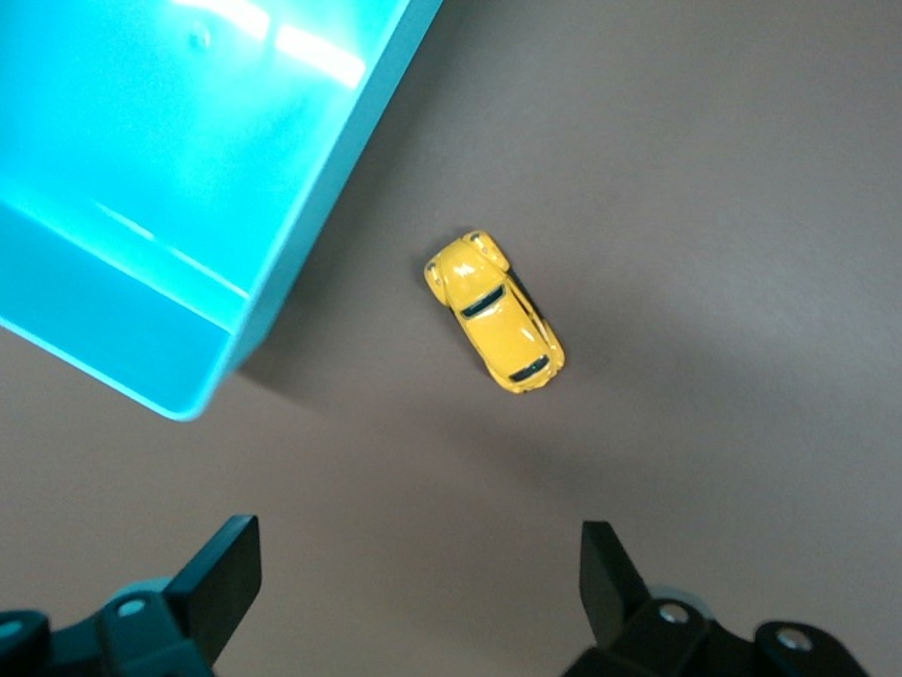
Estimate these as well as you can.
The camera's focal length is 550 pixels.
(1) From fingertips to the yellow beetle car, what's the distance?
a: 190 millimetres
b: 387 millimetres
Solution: a
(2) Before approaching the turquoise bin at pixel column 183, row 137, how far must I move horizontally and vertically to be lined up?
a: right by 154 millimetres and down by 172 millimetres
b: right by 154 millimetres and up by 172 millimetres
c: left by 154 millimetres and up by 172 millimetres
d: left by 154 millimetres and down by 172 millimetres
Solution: c
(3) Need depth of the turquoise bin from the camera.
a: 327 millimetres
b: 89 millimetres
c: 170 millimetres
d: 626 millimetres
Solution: a
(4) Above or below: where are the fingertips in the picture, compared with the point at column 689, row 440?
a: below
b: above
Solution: a
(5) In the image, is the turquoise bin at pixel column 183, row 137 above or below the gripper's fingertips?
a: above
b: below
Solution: a
